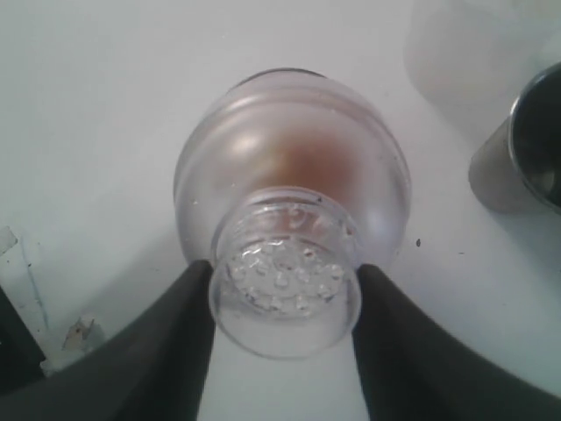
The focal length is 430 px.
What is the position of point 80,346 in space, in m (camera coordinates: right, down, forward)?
(-0.165, 0.130, 0.362)

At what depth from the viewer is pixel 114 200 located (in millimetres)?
375

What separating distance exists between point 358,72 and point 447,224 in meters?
0.143

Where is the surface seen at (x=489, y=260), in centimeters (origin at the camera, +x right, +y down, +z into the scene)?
(15.8, 5.3, 32.8)

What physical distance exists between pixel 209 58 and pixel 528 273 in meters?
0.308

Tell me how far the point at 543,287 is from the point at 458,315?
6.4 centimetres

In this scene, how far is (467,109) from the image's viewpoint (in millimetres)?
346

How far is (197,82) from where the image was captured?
1.245 feet

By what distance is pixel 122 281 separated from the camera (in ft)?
1.196

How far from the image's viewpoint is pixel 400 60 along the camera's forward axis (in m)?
0.358

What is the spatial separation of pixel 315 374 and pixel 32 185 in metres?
0.393

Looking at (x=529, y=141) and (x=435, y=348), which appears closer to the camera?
(x=435, y=348)

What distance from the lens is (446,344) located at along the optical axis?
8.1 centimetres

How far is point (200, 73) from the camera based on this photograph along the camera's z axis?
38.0cm

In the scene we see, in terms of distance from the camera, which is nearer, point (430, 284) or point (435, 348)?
point (435, 348)

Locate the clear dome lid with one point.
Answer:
(288, 202)

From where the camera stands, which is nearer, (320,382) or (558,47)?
(320,382)

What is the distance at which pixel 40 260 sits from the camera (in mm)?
378
